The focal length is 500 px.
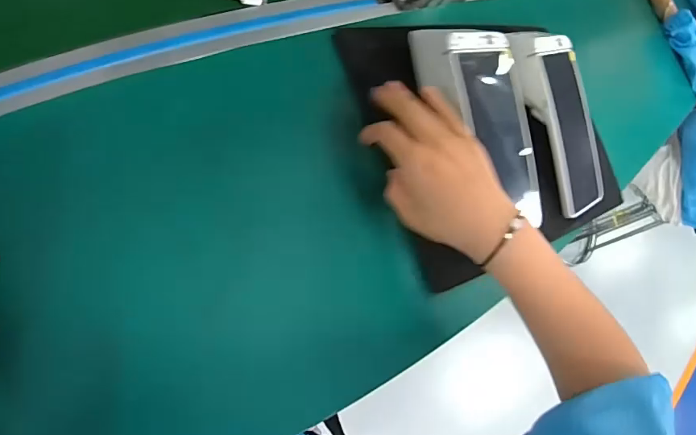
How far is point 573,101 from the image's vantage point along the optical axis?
0.498 m

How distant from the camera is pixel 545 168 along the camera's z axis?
48.2 cm

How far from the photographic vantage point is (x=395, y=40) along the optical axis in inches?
17.78

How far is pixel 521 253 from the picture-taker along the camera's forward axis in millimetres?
334

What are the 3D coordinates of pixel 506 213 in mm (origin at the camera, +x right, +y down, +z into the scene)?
(115, -1, 344)

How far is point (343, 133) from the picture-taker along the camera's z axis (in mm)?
400

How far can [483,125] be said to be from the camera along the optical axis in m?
0.420

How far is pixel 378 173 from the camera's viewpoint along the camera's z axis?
410mm

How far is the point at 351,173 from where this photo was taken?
0.395 metres

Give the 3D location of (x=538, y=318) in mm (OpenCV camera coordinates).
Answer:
(143, 73, 341)

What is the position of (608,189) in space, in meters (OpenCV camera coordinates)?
(0.323, -0.027, 0.545)

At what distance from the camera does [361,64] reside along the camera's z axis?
17.02 inches
